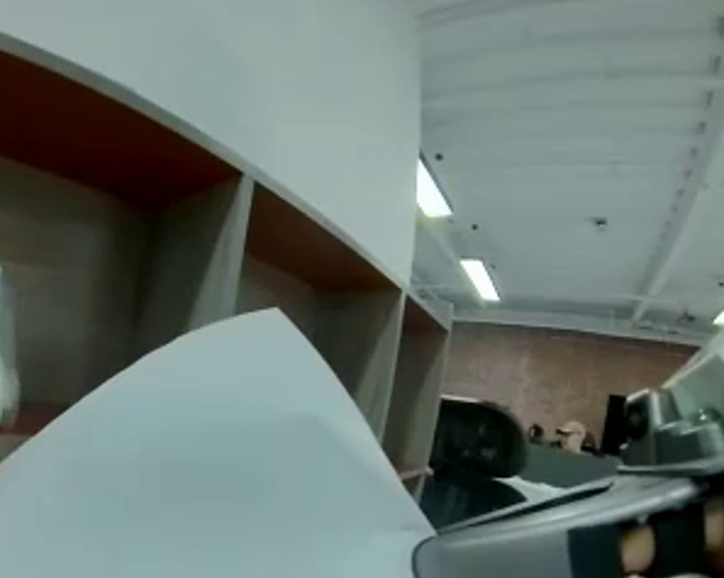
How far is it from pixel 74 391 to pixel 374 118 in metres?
0.72

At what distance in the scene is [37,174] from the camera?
0.24 metres

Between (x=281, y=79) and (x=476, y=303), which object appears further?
(x=476, y=303)

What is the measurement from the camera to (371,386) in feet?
1.63

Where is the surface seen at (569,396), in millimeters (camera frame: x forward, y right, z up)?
(4563, 2680, -1170)

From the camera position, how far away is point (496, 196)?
9.941 feet

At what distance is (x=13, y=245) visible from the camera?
0.21m

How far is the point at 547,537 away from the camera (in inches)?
3.81

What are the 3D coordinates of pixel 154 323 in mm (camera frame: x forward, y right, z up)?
(283, -174, -21)

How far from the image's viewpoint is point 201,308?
0.26 m

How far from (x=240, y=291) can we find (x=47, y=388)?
0.814ft

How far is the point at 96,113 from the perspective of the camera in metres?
0.19

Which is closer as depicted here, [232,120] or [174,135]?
[174,135]

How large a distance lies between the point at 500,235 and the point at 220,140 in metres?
3.50

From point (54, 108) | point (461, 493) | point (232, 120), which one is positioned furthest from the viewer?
point (461, 493)

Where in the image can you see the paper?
(186, 488)

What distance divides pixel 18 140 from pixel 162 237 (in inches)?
5.72

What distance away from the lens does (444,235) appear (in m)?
3.66
